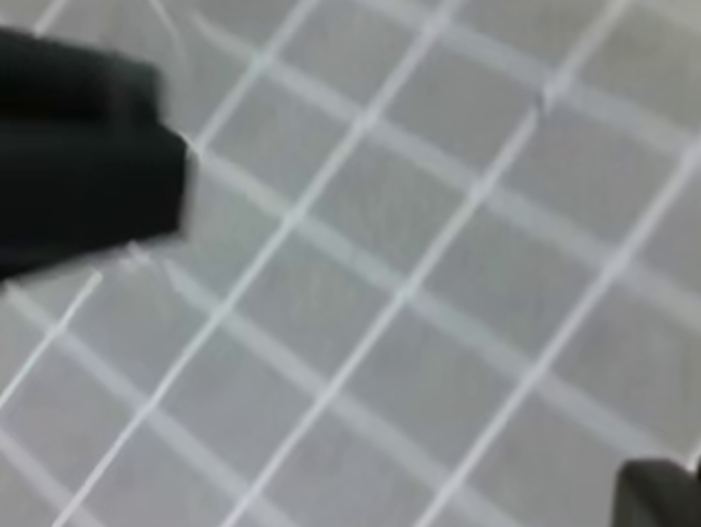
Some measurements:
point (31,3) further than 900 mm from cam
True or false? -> False.
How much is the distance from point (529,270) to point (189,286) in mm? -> 110
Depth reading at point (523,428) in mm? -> 350
